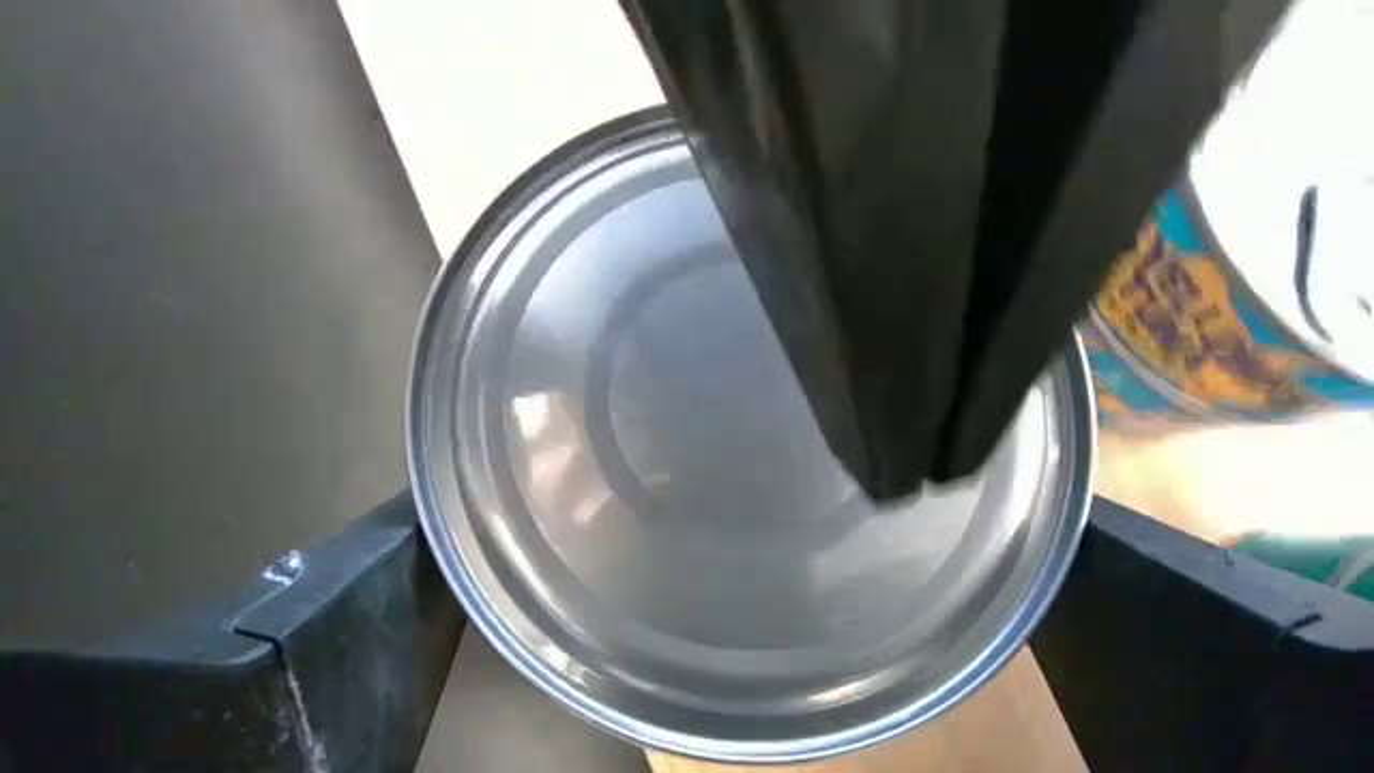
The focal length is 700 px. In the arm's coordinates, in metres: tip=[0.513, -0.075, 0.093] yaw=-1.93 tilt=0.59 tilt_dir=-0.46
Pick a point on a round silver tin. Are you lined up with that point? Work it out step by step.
Round silver tin: pixel (756, 619)
Where the gripper would land: (750, 505)
Error right in the image ≈ -0.002 m
Error up in the image ≈ -0.016 m
Image right, in the arm's axes = (cos(yaw), sin(yaw)) = (cos(-1.93), sin(-1.93)) = (-0.352, -0.936)
Image up, in the arm's axes = (-sin(yaw), cos(yaw)) = (0.936, -0.352)
Move = error right × image right + error up × image up = -0.002 × (-0.352, -0.936) + (-0.016) × (0.936, -0.352) = (-0.014, 0.008) m
New position = tip + move = (0.513, -0.075) + (-0.014, 0.008) = (0.499, -0.067) m
Distance to move = √((-0.014)² + 0.008²) = 0.016 m
Lined up (within 0.02 m)? 0.016 < 0.02, so yes
